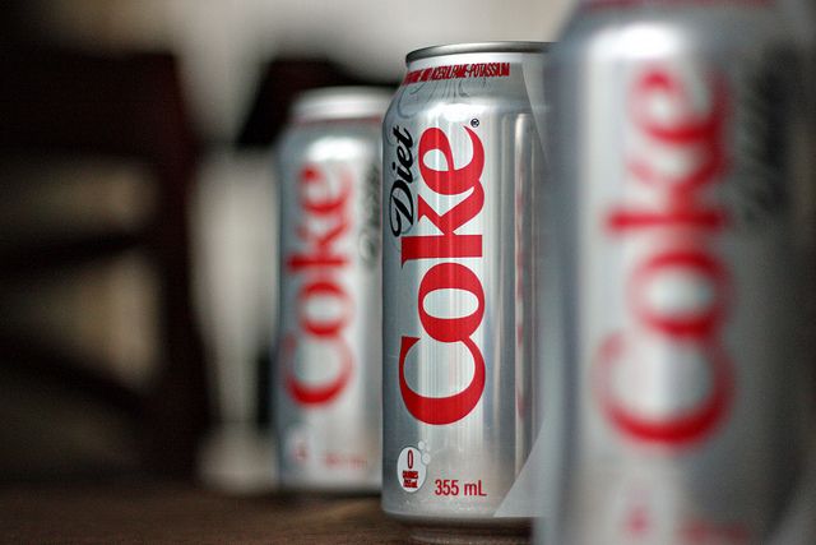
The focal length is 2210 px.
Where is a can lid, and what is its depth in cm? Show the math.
Location: (478, 49)
Edges: (406, 55), (548, 45)
Span in the image = sqrt((548 - 406)**2 + (55 - 45)**2) = 142 px
True span ~ 3.7 cm
Distance from the camera = focal length * true span / span in the image = 2210 * 3.7 / 142 = 57.6 cm
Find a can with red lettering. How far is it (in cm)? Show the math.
Location: (330, 291)
Edges: (327, 486), (334, 88)
Span in the image = sqrt((334 - 327)**2 + (486 - 88)**2) = 398 px
True span ~ 12.4 cm
Distance from the camera = focal length * true span / span in the image = 2210 * 12.4 / 398 = 68.9 cm
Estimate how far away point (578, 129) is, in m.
0.482
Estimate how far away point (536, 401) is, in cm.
55.3
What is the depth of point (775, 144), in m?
0.472
